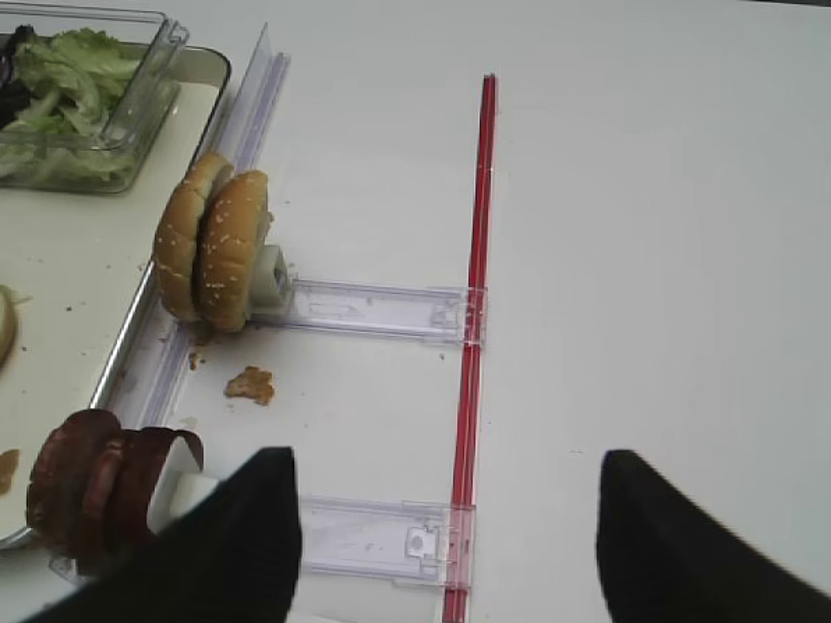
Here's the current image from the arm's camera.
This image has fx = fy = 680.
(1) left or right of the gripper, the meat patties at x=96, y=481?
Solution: left
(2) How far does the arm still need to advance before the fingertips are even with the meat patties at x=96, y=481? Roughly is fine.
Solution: 0.13 m
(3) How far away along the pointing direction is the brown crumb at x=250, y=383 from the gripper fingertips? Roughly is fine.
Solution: 0.23 m
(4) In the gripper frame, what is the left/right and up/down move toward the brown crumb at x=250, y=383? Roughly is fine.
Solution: left: 0.11 m, down: 0.10 m
